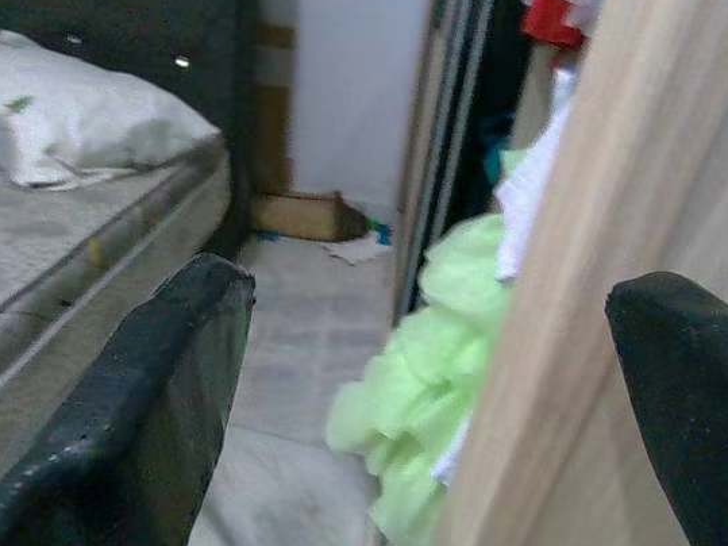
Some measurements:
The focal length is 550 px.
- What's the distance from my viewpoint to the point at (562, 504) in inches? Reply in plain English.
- The picture puts the point at (562, 504) at a depth of 6.4 inches.
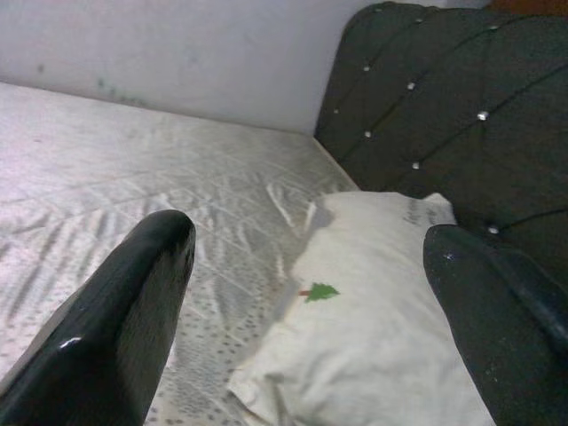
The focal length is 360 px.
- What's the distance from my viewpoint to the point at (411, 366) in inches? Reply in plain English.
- The picture puts the point at (411, 366) at a depth of 15.8 inches.
